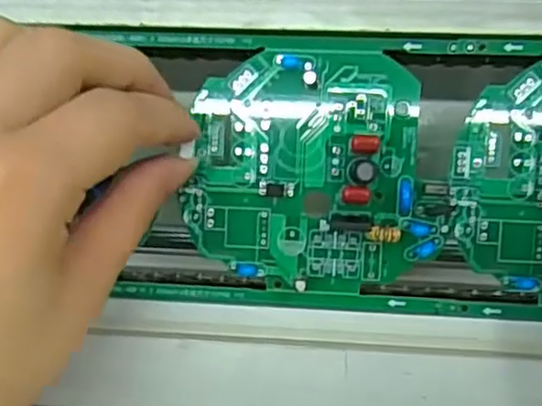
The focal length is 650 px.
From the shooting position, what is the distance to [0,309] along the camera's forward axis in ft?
0.501

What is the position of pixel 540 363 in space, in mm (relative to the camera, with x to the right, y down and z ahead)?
(91, 54, 217)

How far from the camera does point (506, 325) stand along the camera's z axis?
0.721 ft

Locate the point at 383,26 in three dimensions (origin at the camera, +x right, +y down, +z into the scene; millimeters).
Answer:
(37, -59, 219)

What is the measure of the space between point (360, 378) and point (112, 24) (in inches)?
5.87

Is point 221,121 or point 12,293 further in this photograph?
point 221,121

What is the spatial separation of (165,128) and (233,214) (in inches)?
2.00

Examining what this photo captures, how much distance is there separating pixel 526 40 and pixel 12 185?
16.8cm

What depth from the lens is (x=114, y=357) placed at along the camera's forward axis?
0.234 meters

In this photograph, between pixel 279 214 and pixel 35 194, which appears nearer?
pixel 35 194

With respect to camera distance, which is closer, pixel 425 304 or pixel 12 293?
pixel 12 293

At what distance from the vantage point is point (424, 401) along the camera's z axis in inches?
8.72

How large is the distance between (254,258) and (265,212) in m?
0.017

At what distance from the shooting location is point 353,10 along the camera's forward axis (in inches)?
8.77

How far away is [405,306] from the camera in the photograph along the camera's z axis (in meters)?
0.231

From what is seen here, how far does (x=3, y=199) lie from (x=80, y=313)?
0.049 metres

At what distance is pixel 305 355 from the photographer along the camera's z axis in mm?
228

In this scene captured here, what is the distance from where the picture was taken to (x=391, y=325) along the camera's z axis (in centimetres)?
22.4

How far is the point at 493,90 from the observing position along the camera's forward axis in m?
0.222

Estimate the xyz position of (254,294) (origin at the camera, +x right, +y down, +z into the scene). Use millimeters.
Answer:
(-6, 34, 238)

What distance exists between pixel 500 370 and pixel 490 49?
4.26 inches
